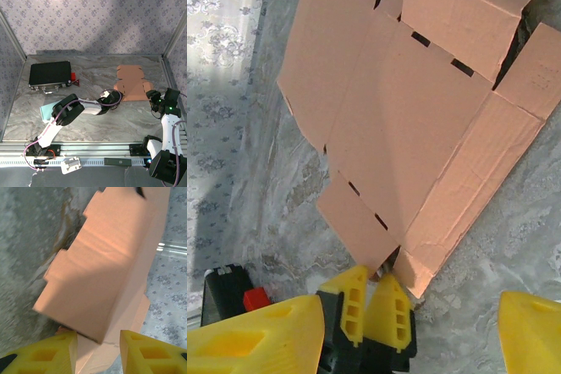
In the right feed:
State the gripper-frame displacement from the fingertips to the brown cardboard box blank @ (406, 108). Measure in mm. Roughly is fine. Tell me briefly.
1 mm left, 16 mm up and 185 mm forward.
